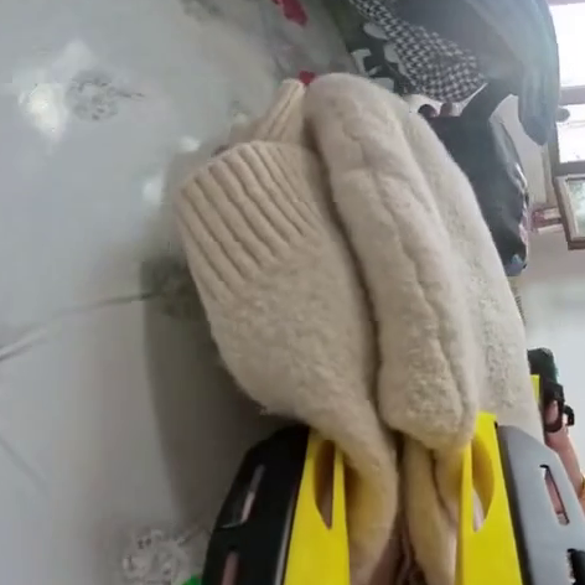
From the look of it, the spot at pixel (156, 569) is 13.7 centimetres from the camera.
The spot at pixel (205, 481) sits 17.9 centimetres from the camera.
The camera is separated from the spot at pixel (189, 144) by 23.4 centimetres.
The distance separating the spot at pixel (156, 569) and the spot at pixel (201, 136) is roughly 25.6 centimetres.
In the comparison between the spot at pixel (112, 438) and the spot at pixel (200, 465), the closer to the camera is the spot at pixel (112, 438).
